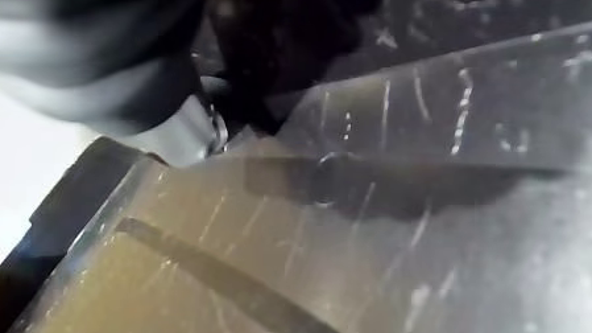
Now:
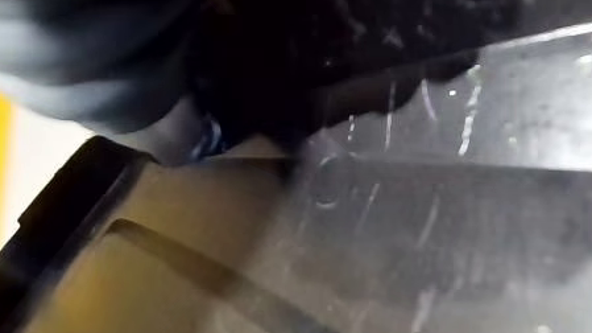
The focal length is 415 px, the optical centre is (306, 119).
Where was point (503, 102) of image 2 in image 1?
moved
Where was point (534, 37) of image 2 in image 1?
moved
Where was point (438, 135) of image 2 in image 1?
moved
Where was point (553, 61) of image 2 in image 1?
moved
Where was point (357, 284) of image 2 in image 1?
moved
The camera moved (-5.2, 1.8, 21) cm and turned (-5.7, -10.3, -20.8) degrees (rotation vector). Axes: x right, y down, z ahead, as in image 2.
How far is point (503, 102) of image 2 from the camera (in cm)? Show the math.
In image 1: it moved, so can't triangulate
Depth by eye ~ 6.9 cm
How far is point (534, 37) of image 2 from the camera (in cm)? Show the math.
In image 1: it moved, so can't triangulate
Depth by eye ~ 7.1 cm
